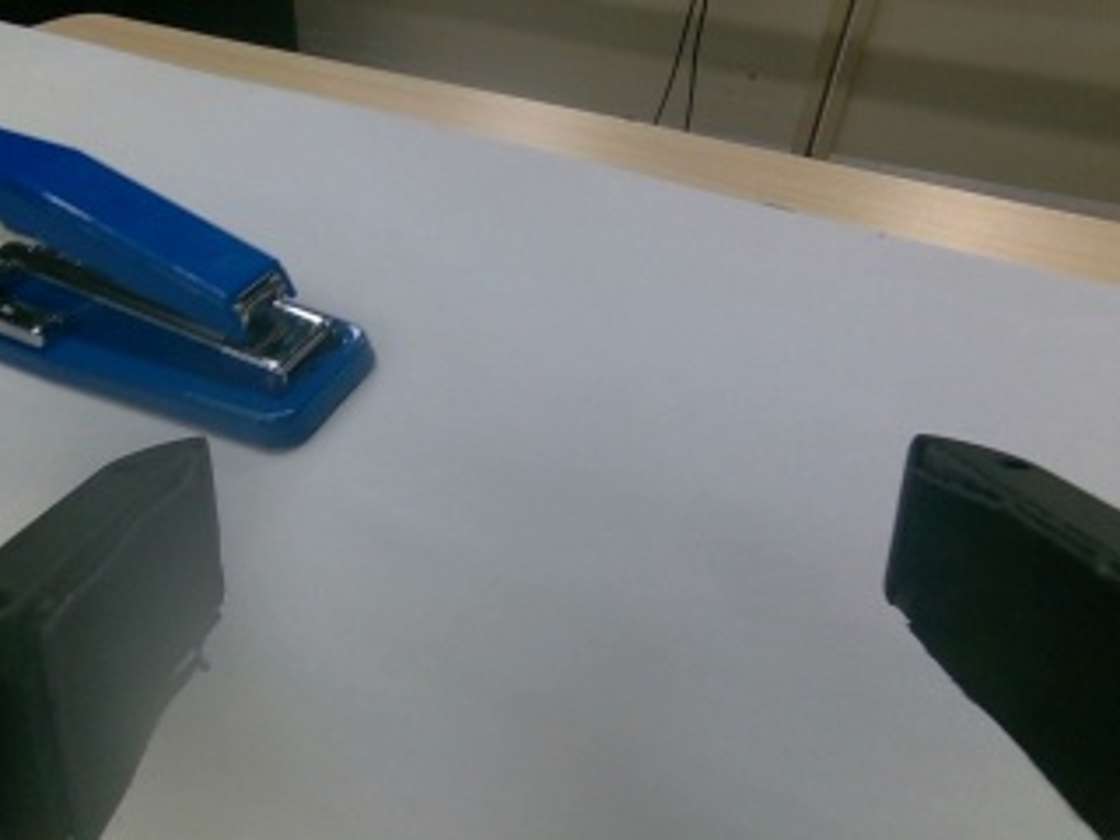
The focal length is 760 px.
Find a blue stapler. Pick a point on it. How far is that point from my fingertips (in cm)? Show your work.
Where the fingertips would meet: pixel (545, 463), depth ≈ 11.2 cm
Blue stapler: pixel (127, 302), depth ≈ 21.6 cm
Ahead = object depth − fingertip depth = 21.6 − 11.2 = 10.4 cm
Right of the fingertips ≈ -11.1 cm
Down from the fingertips ≈ -4.0 cm
Total distance = √(ahead² + right² + down²) = √(10.4² + (-11.1)² + (-4.0)²) = 15.7 cm
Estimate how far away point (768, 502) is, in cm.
19.1
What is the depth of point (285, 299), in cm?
22.4
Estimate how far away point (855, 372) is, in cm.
22.8
